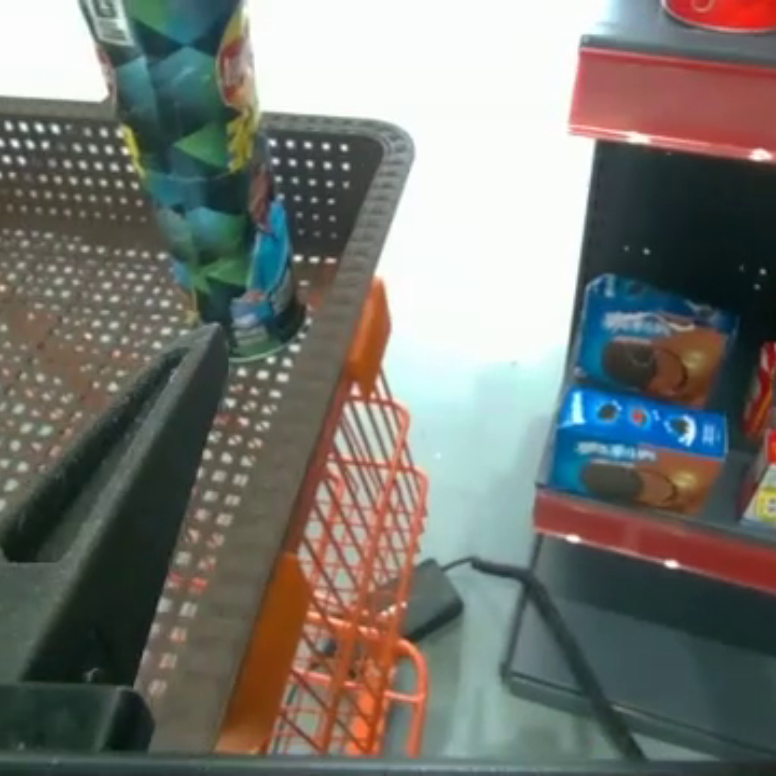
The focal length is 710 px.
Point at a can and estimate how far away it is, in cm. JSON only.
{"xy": [173, 44], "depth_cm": 25.4}
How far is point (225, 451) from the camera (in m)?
0.356
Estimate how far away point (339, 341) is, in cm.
30.0
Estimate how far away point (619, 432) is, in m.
0.577
